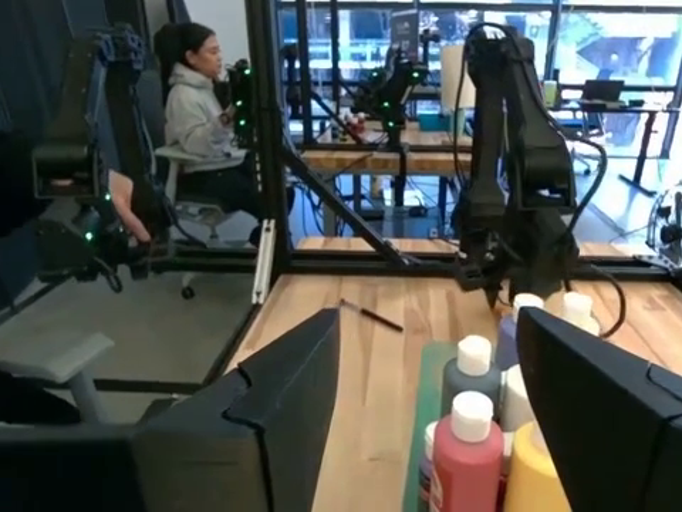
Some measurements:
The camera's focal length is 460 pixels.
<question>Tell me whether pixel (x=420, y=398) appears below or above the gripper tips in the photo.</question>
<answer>below</answer>
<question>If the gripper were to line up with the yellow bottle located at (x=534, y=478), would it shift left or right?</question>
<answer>right</answer>
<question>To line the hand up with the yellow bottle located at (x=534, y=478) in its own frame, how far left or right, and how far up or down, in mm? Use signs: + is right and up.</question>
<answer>[81, -190]</answer>
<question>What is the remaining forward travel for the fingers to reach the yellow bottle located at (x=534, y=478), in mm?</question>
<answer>135</answer>
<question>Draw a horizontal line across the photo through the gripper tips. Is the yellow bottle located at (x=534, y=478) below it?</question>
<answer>yes</answer>
